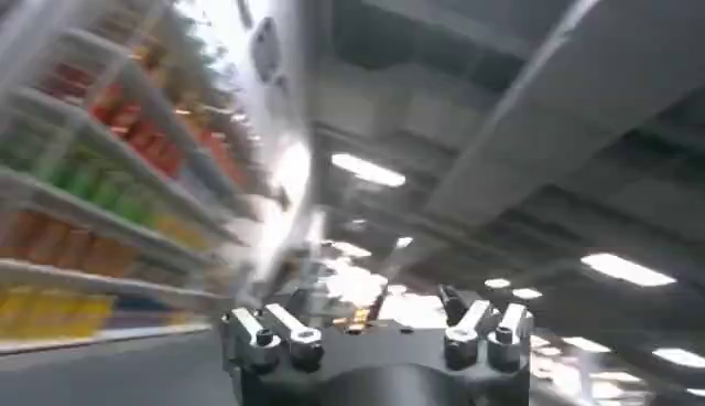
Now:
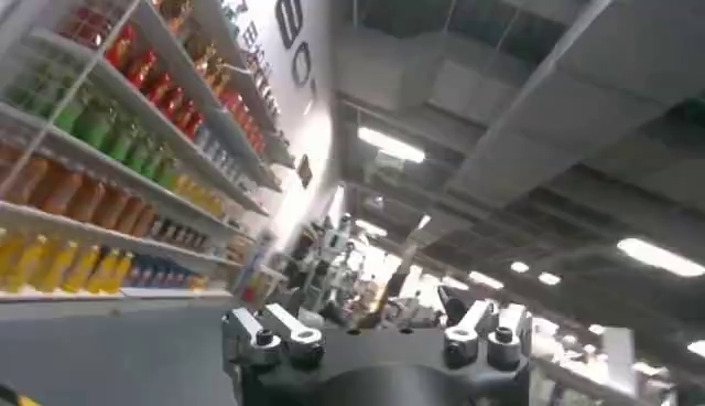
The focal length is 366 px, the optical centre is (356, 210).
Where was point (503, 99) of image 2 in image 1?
[472, 126]
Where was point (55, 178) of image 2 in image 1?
[39, 229]
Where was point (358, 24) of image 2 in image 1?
[334, 56]
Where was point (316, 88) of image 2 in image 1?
[293, 119]
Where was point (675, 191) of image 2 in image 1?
[634, 208]
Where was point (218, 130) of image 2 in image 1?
[197, 169]
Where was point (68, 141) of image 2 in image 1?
[51, 193]
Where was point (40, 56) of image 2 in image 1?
[26, 115]
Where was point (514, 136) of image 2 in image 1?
[484, 161]
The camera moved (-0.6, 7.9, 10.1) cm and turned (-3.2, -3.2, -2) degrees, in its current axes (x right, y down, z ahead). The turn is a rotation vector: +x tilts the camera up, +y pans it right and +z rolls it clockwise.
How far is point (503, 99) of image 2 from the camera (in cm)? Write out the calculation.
In image 1: (472, 126)
Lens distortion: small
With the camera's turn undone = (472, 126) rotated by (3.2, 3.2, 2) degrees = (500, 107)
Shift in y = 107 − 99 = 8 px, too small to triangulate
Depth by eye ≈ 505.1 cm
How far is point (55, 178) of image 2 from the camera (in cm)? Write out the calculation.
In image 1: (39, 229)
Lens distortion: small
With the camera's turn undone = (39, 229) rotated by (3.2, 3.2, 2) degrees = (73, 198)
Shift in y = 198 − 178 = 20 px
Pixels from centre = 198 − 210 = -12 px
Depth = (focal length × move down − pixels from centre × move ahead) / shift = (366 × 7.9 − (-12) × 10.1) / 20 = (2891.4 − (-121.2)) / 20 = 3012.6 / 20 = 150.6 cm
